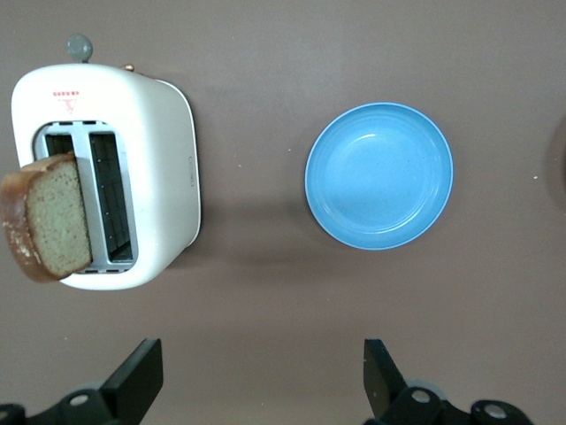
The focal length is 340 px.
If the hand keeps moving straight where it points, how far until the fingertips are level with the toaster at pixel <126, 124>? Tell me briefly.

Roughly 16.1 cm ahead of the tips.

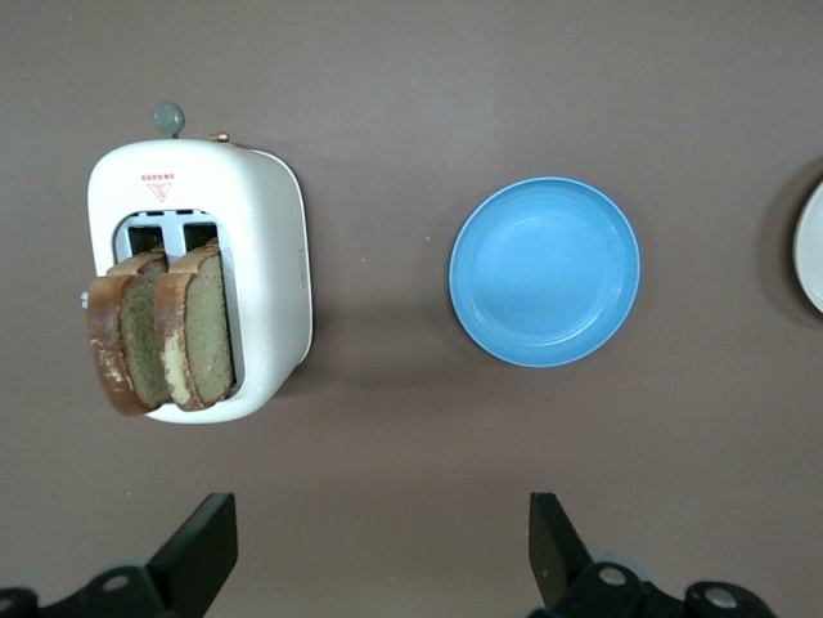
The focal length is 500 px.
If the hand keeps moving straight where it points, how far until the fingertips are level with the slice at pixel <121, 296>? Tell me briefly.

Roughly 15.6 cm ahead of the tips.

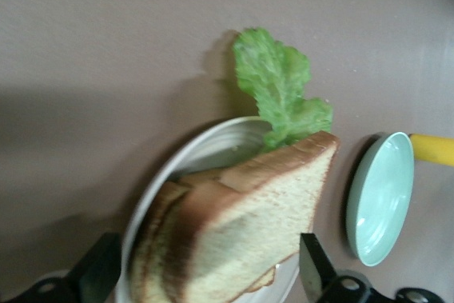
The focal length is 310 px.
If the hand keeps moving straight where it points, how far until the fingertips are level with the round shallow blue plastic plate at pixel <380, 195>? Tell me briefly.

Roughly 31.7 cm ahead of the tips.

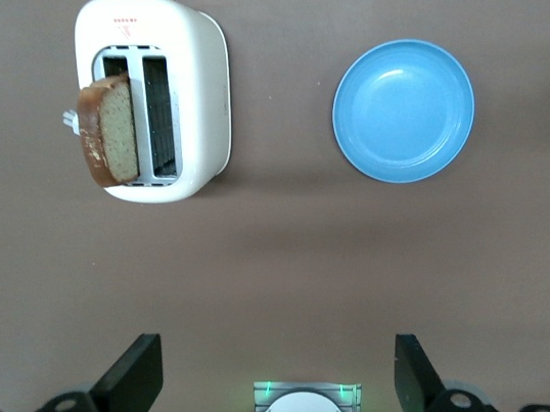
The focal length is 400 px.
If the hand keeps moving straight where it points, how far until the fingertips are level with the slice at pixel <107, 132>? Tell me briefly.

Roughly 21.7 cm ahead of the tips.

